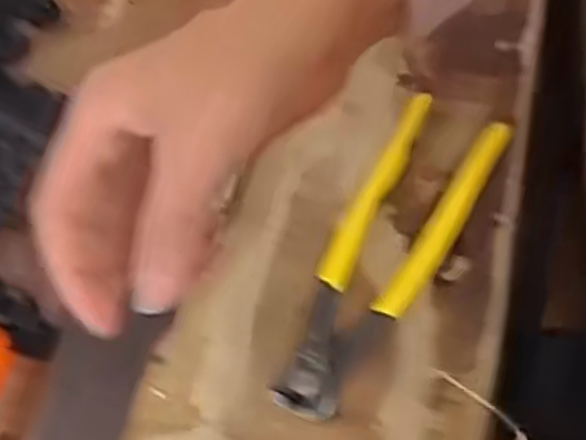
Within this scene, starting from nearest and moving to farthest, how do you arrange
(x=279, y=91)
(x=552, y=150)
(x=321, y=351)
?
1. (x=279, y=91)
2. (x=321, y=351)
3. (x=552, y=150)

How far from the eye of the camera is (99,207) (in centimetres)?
31.2

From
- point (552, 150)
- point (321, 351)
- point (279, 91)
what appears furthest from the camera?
point (552, 150)

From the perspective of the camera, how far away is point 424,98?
0.44 metres

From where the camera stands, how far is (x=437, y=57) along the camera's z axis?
17.61 inches

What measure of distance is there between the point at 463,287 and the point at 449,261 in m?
0.01

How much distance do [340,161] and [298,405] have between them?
0.13 metres

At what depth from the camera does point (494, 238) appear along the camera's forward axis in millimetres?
404

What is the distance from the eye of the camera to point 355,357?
395 millimetres

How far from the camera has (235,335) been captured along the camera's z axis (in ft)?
1.37

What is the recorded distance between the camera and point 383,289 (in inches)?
16.06

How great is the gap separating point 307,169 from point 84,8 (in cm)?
17.5

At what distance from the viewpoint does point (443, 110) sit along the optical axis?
1.432ft

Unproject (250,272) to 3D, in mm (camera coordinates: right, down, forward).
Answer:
(-20, 25, 426)

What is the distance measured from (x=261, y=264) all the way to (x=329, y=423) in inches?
3.34

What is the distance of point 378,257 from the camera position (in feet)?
1.36

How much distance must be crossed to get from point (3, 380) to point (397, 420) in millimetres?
189

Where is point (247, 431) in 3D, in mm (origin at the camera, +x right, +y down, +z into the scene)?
(-20, 95, 398)

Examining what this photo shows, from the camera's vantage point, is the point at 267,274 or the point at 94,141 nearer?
the point at 94,141

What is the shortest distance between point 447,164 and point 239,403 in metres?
0.15

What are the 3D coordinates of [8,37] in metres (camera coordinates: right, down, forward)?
(-0.159, -0.102, 0.525)

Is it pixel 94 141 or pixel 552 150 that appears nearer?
pixel 94 141
